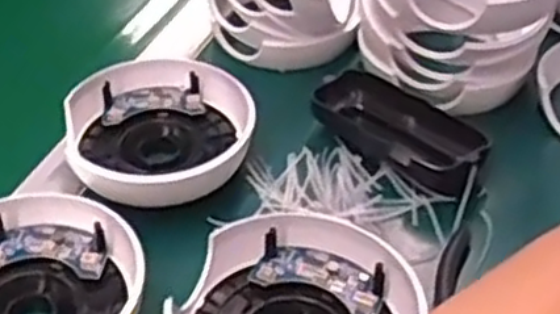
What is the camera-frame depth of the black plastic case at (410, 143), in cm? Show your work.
Edge pixels: (315, 90), (471, 171)
True size parallel to the image plane ≈ 10.9 cm
Size in pixels = √((471 − 315)² + (171 − 90)²) = 176 px
Focal length ≈ 880 px
Depth = focal length × true size / size in pixels = 880 × 10.9 / 176 = 54.5 cm
